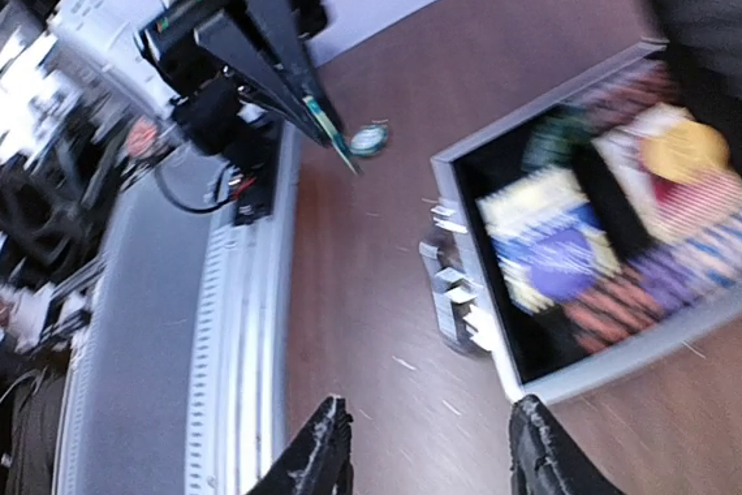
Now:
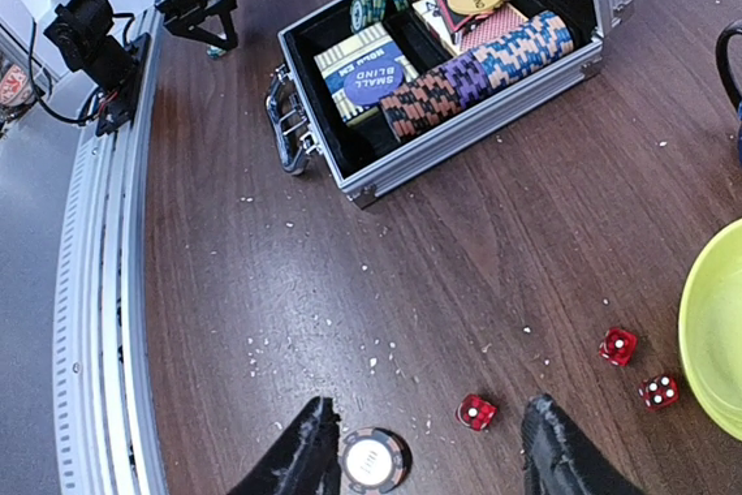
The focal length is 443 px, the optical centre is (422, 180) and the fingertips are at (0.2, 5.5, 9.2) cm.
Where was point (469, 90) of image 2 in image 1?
[669, 303]
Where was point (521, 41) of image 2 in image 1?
[733, 240]
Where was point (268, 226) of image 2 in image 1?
[427, 403]
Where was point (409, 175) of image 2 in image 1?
[590, 387]
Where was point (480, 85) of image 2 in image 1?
[682, 297]
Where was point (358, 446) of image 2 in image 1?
out of view
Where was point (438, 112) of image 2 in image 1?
[631, 329]
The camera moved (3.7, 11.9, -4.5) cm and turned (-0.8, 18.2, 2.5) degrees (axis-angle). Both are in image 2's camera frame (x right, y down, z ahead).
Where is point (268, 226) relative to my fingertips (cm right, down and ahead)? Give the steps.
Same point in image 1: (427, 403)
Lens distortion: too large to triangulate
Depth: about 31.7 cm
Right of the camera: about -11.5 cm
Down from the camera: about 3.4 cm
Offset = (right, down, depth) - fingertips = (-11.5, 3.4, 31.7) - (0.2, 5.5, 9.2) = (-11.7, -2.1, 22.5) cm
Between the fingers? no
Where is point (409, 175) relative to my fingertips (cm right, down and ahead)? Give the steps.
Same point in image 1: (590, 387)
Lens distortion: too large to triangulate
Depth: about 29.7 cm
Right of the camera = (x - centre x) * depth / focal length = (409 - 422) * 29.7 / 443 = -0.9 cm
Down from the camera = (y - centre y) * depth / focal length = (175 - 180) * 29.7 / 443 = -0.3 cm
Offset = (right, down, depth) - fingertips = (-0.9, -0.3, 29.7) - (0.2, 5.5, 9.2) = (-1.1, -5.8, 20.5) cm
Between the fingers? no
